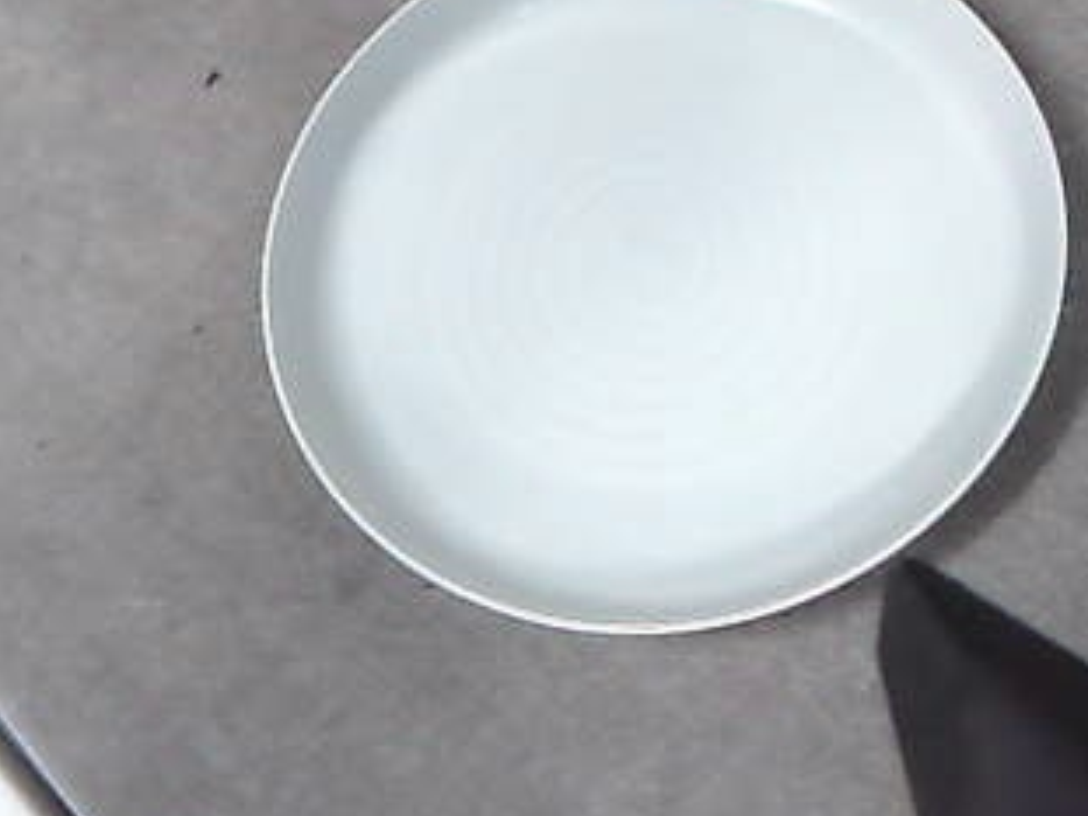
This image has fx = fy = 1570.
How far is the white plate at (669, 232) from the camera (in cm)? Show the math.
True span ≈ 18.5 cm
Opposite edges: (264, 267), (1065, 267)
Span in the image = 1065 - 264 = 801 px
Depth = focal length * true span / span in the image = 1570 * 18.5 / 801 = 36.3 cm
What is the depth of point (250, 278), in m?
0.415
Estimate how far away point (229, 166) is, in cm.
43.3
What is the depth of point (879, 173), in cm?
37.0
